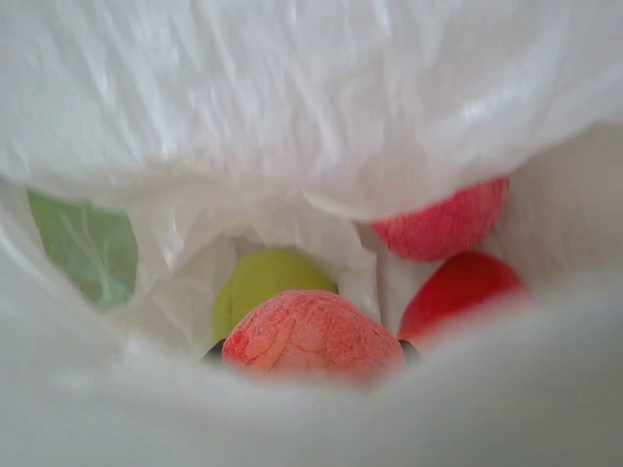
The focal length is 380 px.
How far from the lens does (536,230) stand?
0.172 metres

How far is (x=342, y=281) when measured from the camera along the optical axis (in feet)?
0.688

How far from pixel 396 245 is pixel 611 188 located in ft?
0.307

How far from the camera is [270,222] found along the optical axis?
0.229 meters

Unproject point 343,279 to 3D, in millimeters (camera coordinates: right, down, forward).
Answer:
(19, 27, 210)

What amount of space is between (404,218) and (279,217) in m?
0.077

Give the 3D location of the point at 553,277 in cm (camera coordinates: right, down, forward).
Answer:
(10.6, 2.0, 16.5)

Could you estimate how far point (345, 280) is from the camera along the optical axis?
210 mm

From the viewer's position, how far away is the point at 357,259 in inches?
8.26

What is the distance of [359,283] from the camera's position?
0.208 meters

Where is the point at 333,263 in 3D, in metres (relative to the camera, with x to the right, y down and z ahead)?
(0.013, 0.018, 0.213)

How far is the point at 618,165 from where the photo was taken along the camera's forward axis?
0.534 feet

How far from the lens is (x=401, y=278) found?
20.4 cm

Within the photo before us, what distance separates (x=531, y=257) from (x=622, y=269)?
0.032 metres

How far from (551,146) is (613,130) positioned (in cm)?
2.4

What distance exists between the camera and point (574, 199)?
0.167 m

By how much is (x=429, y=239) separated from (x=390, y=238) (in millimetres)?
19
